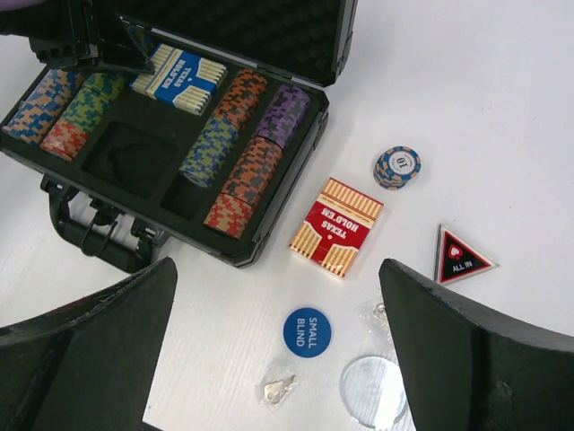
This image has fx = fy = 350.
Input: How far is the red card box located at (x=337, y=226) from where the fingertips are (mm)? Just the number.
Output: 225
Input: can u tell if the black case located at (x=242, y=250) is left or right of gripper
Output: left
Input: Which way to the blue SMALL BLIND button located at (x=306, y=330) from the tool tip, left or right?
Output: right
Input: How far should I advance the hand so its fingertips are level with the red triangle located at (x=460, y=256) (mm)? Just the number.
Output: 122
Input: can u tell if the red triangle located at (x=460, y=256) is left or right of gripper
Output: right
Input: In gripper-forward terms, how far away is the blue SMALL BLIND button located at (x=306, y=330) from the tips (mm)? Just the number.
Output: 61
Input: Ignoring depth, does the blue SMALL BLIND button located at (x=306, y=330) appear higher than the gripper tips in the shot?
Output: no
